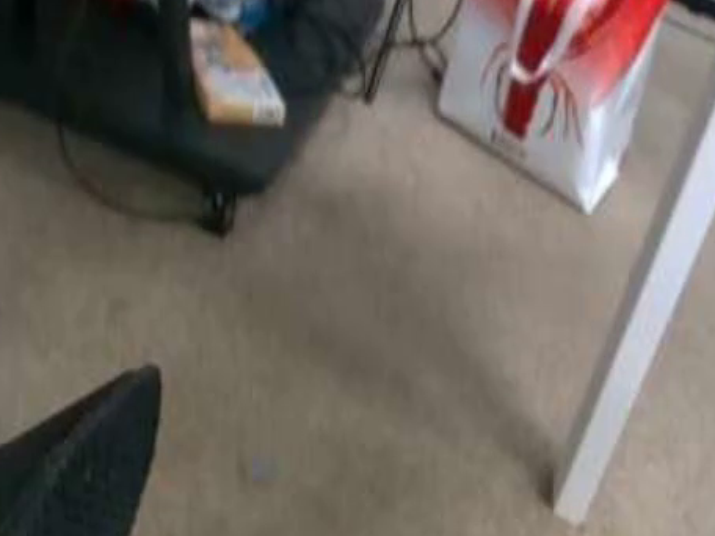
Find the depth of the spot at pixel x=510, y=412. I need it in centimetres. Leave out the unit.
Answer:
80.4
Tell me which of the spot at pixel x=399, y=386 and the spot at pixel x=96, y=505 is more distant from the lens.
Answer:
spot at pixel x=399, y=386
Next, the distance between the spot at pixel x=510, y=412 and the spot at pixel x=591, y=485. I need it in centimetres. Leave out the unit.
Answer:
13.3
